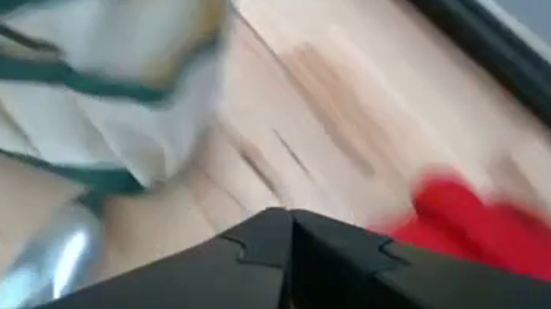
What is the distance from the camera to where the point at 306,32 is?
311mm

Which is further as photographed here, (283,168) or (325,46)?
(325,46)

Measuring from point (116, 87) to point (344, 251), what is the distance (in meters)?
0.136

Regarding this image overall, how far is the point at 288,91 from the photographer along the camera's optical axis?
290mm

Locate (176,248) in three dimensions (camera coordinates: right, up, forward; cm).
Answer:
(-4.8, -4.5, 24.4)

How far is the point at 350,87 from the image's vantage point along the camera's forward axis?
0.965 feet

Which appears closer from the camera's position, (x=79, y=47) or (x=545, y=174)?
(x=79, y=47)

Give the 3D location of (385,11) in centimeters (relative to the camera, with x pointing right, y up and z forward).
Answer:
(6.8, 8.9, 32.2)

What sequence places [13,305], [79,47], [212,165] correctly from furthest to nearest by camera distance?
[212,165]
[13,305]
[79,47]

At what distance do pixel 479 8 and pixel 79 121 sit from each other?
0.770ft

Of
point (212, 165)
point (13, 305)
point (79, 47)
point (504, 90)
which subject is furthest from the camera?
point (504, 90)

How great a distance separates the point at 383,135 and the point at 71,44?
0.173m

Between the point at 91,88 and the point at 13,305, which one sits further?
the point at 13,305

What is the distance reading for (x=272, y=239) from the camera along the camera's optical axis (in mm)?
81

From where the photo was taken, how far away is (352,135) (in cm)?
27.9

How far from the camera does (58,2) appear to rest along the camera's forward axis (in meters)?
0.151

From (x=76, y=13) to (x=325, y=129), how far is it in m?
0.155

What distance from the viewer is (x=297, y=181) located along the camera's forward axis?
0.867 ft

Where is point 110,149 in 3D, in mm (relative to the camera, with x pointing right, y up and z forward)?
(-73, 2, 222)

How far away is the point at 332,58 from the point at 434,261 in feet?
0.798

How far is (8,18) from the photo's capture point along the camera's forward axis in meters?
0.146

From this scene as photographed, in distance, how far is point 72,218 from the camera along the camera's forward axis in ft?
0.807

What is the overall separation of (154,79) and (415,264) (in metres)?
0.148
